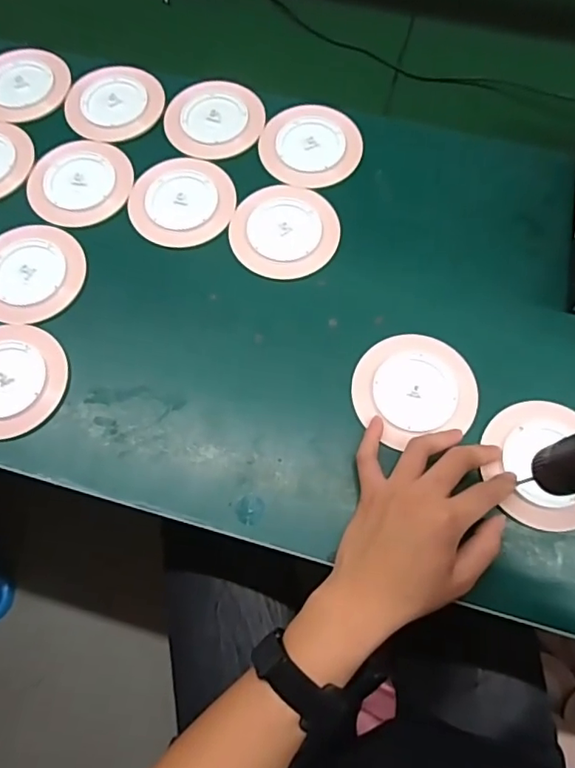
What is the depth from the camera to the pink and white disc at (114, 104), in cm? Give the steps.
Edges: (64, 104), (164, 104)
Real size across the line of sight ≈ 10.4 cm
Apparent size = 164 - 64 = 100 px
Focal length ≈ 550 px
Distance = focal length × real size / apparent size = 550 × 10.4 / 100 = 57.2 cm
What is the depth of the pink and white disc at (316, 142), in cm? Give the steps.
Edges: (257, 146), (363, 146)
Real size across the line of sight ≈ 10.4 cm
Apparent size = 363 - 257 = 106 px
Distance = focal length × real size / apparent size = 550 × 10.4 / 106 = 54.0 cm
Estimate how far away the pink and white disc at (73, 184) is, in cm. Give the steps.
Edges: (26, 184), (133, 184)
Real size across the line of sight ≈ 10.4 cm
Apparent size = 133 - 26 = 107 px
Distance = focal length × real size / apparent size = 550 × 10.4 / 107 = 53.5 cm
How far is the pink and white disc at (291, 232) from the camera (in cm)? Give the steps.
Edges: (228, 232), (340, 232)
Real size across the line of sight ≈ 10.5 cm
Apparent size = 340 - 228 = 112 px
Distance = focal length × real size / apparent size = 550 × 10.5 / 112 = 51.6 cm
